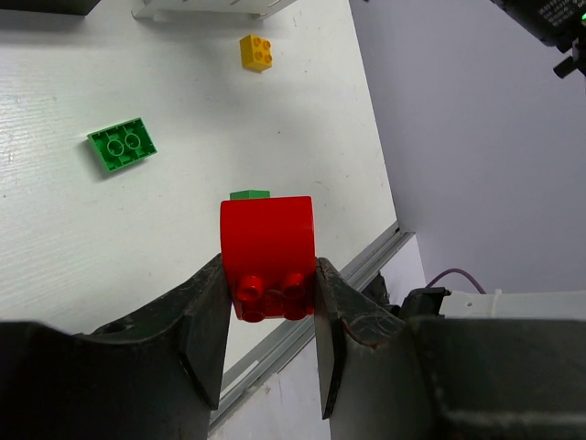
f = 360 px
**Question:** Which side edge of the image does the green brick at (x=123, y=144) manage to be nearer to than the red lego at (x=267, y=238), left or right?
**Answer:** left

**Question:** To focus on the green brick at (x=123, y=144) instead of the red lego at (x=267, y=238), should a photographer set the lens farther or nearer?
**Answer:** farther

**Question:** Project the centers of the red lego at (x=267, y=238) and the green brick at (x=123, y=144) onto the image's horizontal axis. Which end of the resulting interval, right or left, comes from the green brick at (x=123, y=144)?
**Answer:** left

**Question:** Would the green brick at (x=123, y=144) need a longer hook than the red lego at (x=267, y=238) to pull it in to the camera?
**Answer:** yes

